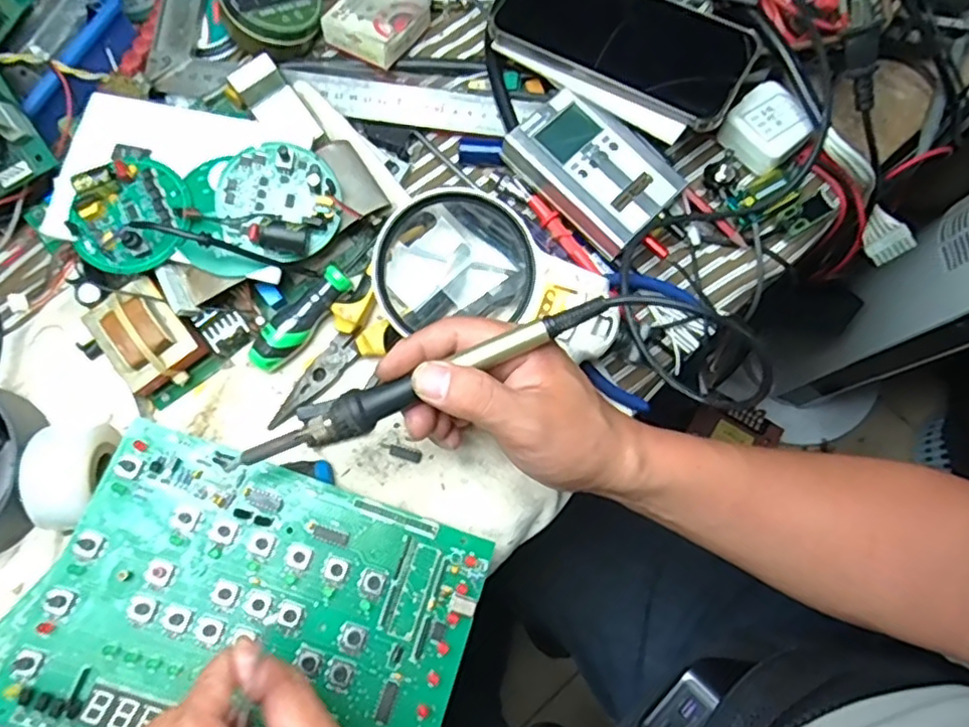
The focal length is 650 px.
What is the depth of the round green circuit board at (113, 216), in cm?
38.6
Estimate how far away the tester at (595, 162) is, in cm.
42.9
